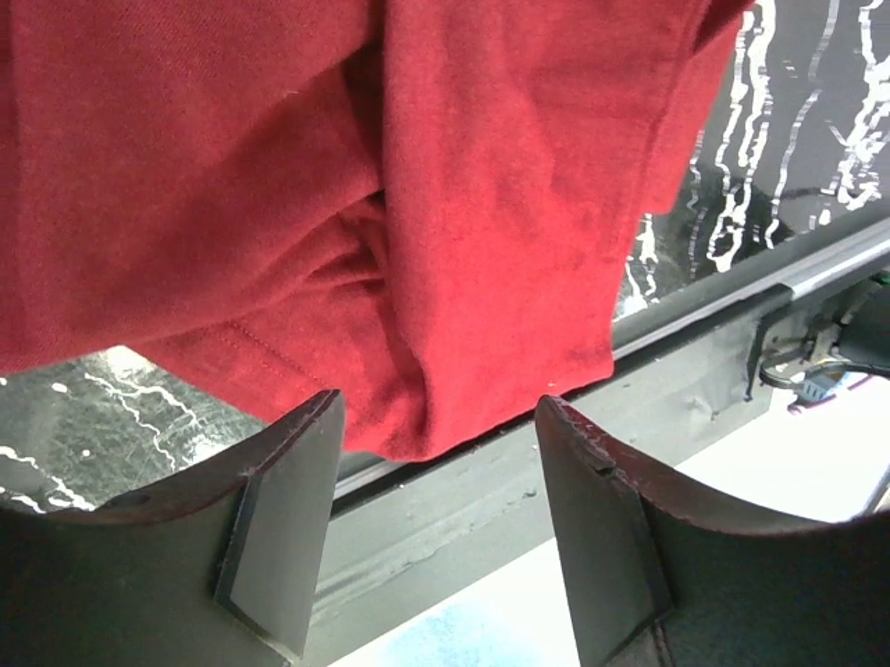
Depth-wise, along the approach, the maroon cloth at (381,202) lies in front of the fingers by 2.9 in.
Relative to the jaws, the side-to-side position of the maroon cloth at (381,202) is 0.8 in left.
